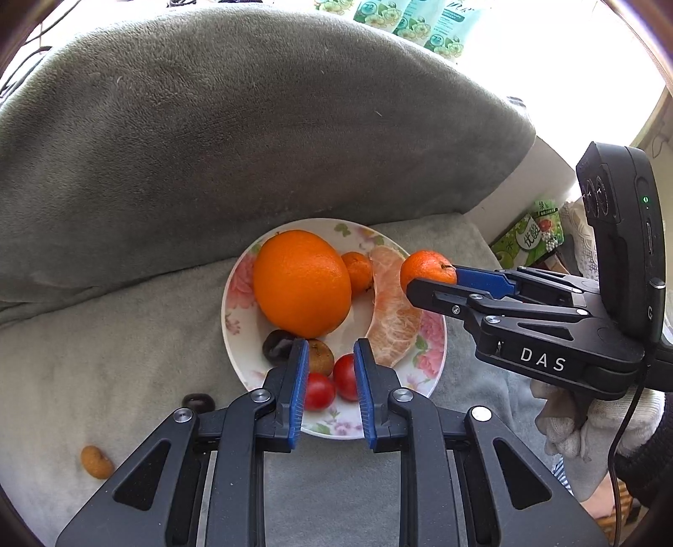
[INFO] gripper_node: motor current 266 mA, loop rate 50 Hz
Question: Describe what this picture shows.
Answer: Black grippers with blue pads are around a plate of fruit and tomatoes on a grey cloth, and a gloved hand holds the gripper on the right, which has a small orange fruit at its tip.

Question: What depth does the camera see the dark plum at pixel (278,345) at in centimetres? Tell me briefly.
Answer: Depth: 16.2 cm.

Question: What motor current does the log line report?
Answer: The log line reports a motor current of 266 mA.

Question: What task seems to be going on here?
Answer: Picking and placing fruit

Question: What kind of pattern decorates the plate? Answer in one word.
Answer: Floral

Question: closest to cam between the small mandarin at pixel (358,269) and the brown fruit at pixel (322,358)? Answer in a sentence.
Answer: The closer one is the brown fruit.

